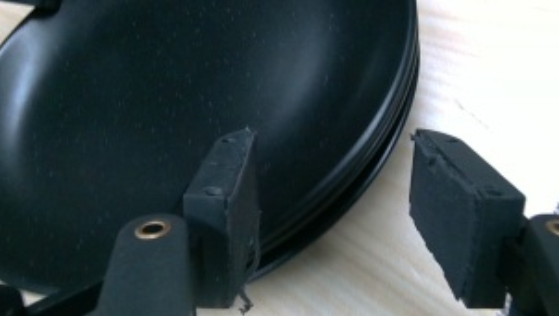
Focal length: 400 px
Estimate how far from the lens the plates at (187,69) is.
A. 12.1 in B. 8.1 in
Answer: B
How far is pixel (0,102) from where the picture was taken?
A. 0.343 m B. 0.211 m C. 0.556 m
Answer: B
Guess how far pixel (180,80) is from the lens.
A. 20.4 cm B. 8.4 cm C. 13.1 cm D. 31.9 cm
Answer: A
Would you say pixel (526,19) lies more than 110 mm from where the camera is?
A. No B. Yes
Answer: B
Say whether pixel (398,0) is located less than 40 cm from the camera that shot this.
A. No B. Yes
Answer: B
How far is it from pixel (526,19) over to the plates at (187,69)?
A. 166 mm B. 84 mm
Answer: A
